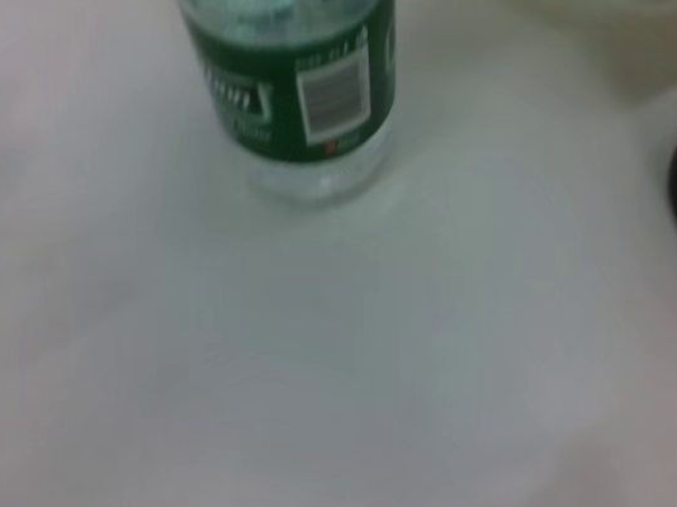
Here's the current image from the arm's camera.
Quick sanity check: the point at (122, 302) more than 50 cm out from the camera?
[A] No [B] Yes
[A] No
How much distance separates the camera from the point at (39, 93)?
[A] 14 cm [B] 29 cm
[B] 29 cm
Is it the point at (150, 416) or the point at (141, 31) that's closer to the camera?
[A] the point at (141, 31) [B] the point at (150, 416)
[B] the point at (150, 416)
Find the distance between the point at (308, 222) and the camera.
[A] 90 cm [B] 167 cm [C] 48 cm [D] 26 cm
[D] 26 cm
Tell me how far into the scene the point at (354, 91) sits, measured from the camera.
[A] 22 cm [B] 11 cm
[A] 22 cm
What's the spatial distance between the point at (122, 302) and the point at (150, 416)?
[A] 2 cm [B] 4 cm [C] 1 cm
[B] 4 cm
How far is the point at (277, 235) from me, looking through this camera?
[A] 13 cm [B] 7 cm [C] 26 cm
[C] 26 cm
